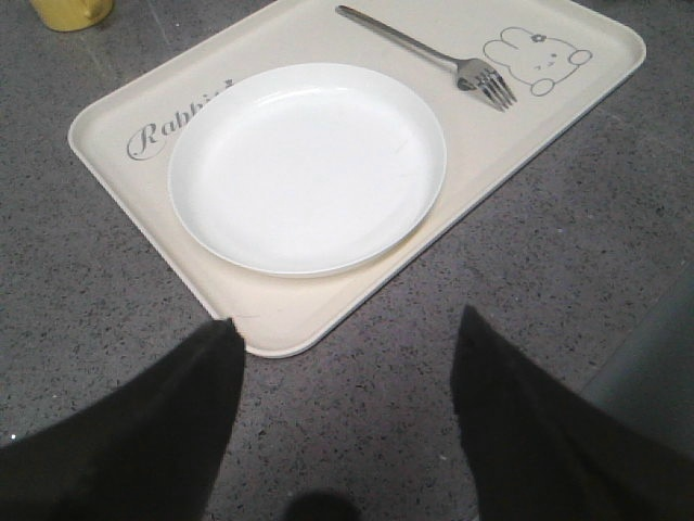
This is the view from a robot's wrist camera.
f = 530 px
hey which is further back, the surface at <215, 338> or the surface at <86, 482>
surface at <215, 338>
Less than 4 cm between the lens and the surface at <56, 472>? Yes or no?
No.
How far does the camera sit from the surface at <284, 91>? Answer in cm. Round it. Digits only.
41
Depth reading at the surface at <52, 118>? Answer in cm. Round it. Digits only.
42
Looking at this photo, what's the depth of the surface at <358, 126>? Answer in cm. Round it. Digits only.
39
